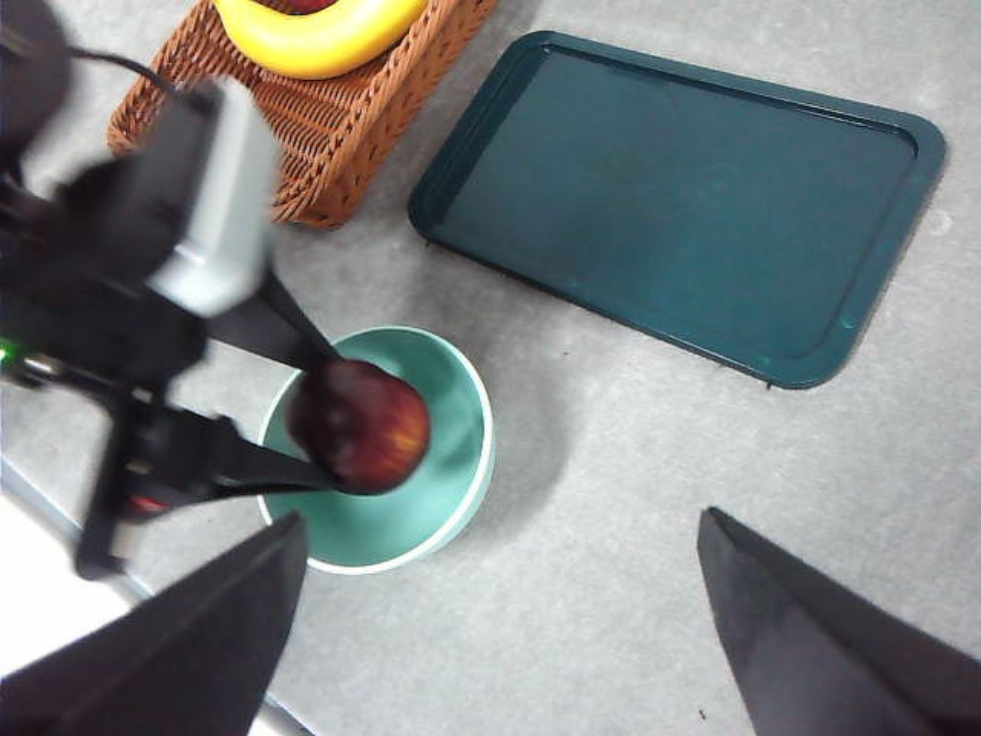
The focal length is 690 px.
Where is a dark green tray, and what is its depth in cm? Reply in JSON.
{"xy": [727, 213], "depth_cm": 37.3}
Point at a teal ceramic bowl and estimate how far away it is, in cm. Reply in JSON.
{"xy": [362, 535], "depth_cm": 34.9}
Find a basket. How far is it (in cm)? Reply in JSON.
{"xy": [334, 167], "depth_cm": 39.1}
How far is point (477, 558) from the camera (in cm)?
34.5
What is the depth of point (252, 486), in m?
0.259
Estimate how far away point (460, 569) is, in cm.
34.5
